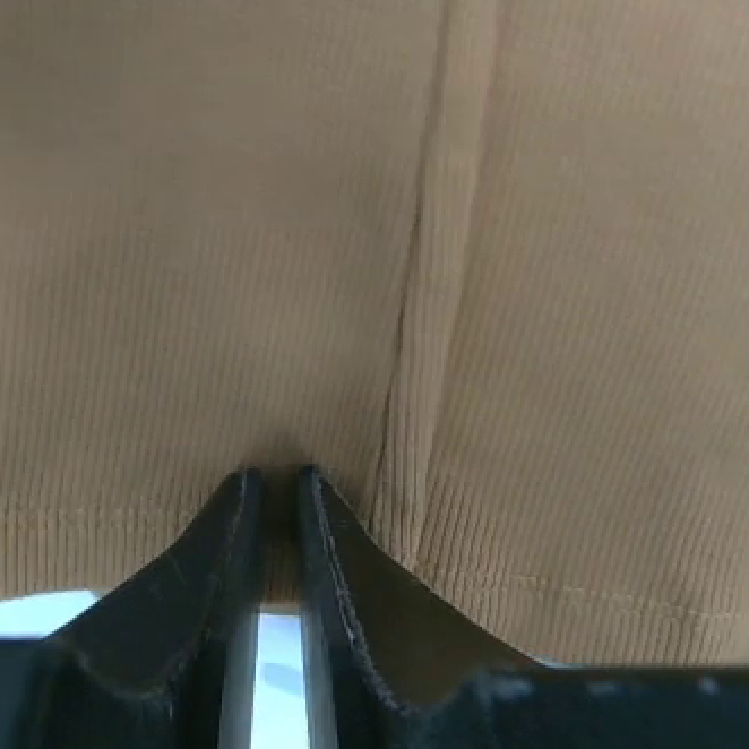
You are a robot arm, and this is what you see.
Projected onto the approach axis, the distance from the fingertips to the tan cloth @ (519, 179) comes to 2.5 centimeters.
